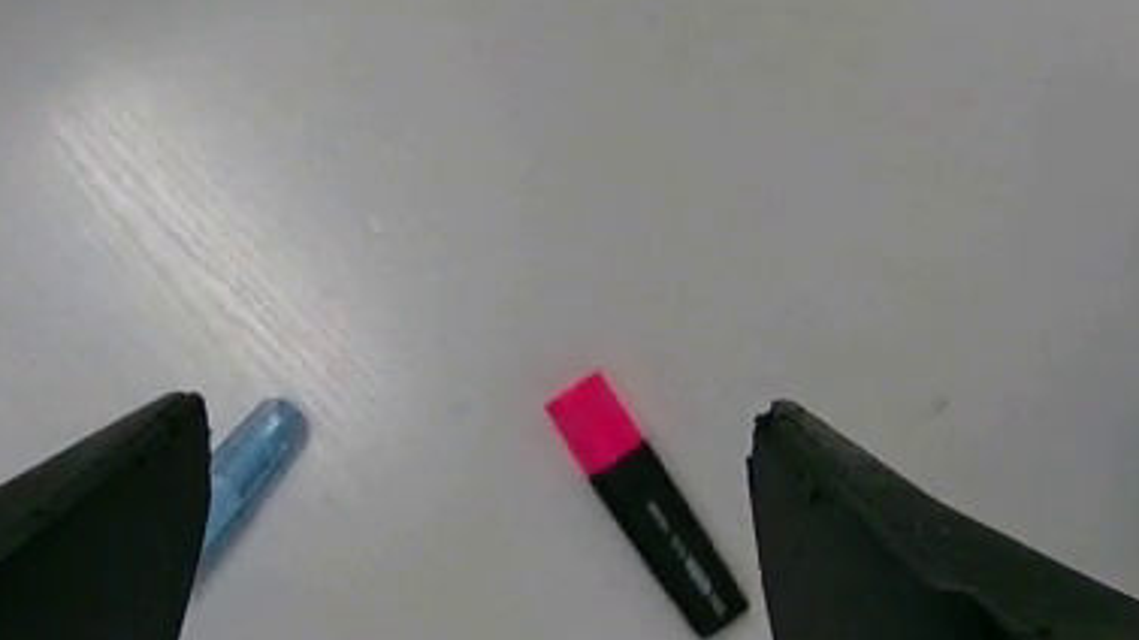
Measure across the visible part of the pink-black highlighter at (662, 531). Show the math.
Real size ≈ 10.5 cm
Endpoints: (569, 384), (723, 626)
Size in pixels = √((723 - 569)² + (626 - 384)²) = 287 px
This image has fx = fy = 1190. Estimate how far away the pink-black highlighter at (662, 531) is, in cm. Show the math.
Distance = focal length × real size / size in pixels = 1190 × 10.5 / 287 = 43.5 cm
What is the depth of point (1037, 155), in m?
0.498
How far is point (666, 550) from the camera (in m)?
0.436
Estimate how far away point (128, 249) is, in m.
0.464
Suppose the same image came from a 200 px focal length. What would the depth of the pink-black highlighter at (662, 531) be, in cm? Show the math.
Distance = focal length × real size / size in pixels = 200 × 10.5 / 287 = 7.3 cm
